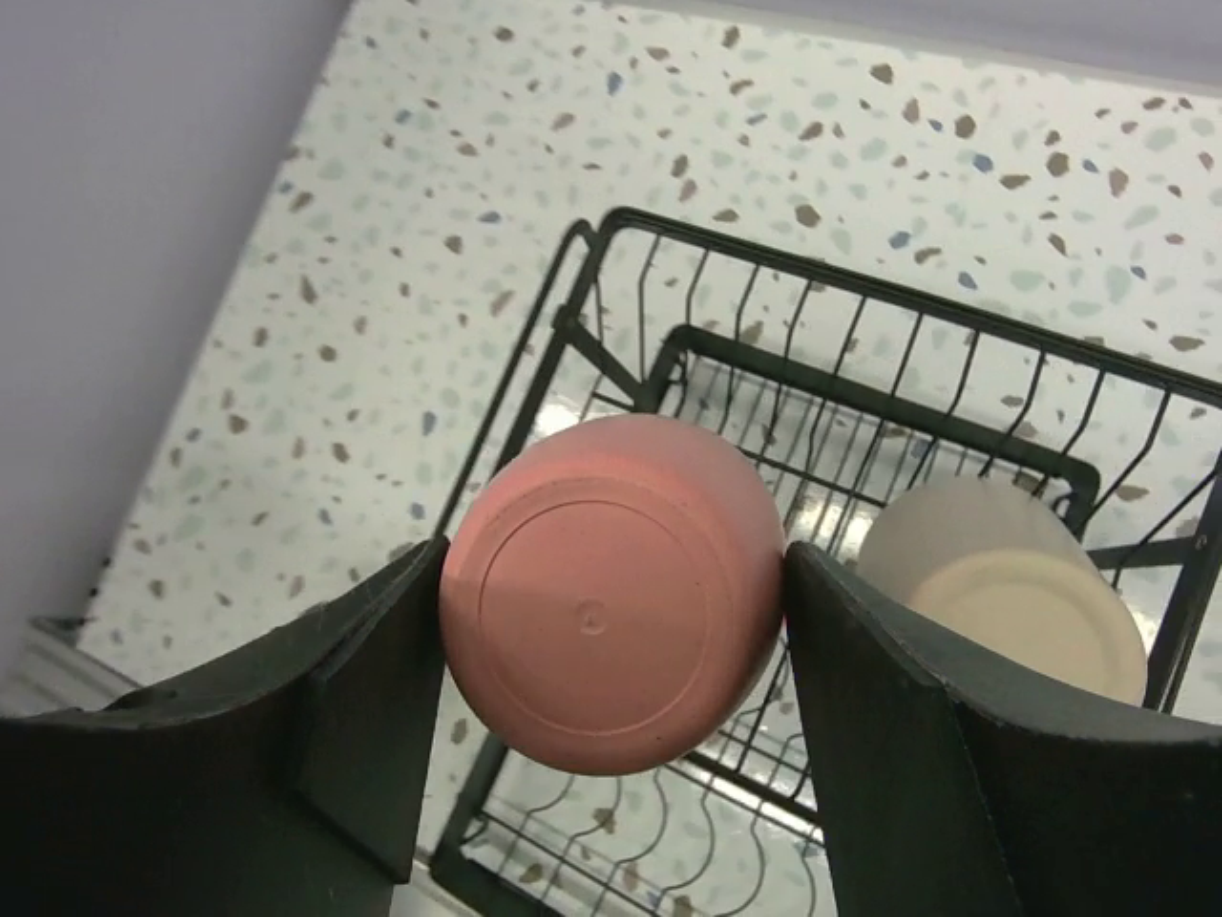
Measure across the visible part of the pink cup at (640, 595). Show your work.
Physical size ≈ 5.7 cm
Opposite edges: (441, 585), (777, 602)
Size in pixels = sqrt((777 - 441)^2 + (602 - 585)^2) = 336 px
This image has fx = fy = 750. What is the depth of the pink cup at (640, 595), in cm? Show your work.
Depth = focal length * physical size / size in pixels = 750 * 5.7 / 336 = 12.7 cm
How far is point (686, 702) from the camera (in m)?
0.12
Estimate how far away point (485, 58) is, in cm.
67.2
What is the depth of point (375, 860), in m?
0.10
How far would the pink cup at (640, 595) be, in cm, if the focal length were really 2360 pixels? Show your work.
Depth = focal length * physical size / size in pixels = 2360 * 5.7 / 336 = 40.0 cm
